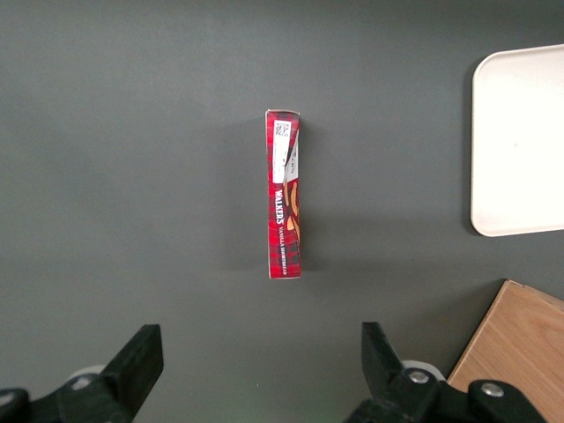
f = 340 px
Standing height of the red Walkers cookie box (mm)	111
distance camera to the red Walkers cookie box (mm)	397
